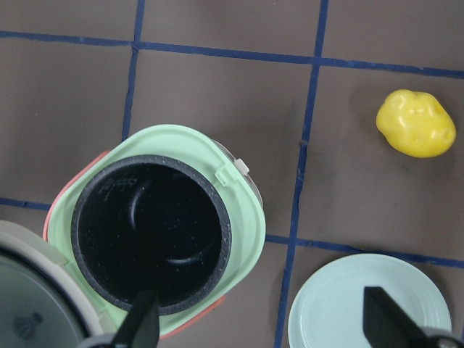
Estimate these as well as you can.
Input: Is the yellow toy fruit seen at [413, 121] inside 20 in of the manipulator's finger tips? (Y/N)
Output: Y
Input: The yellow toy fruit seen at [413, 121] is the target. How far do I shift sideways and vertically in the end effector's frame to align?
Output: right by 7.5 in, up by 3.8 in
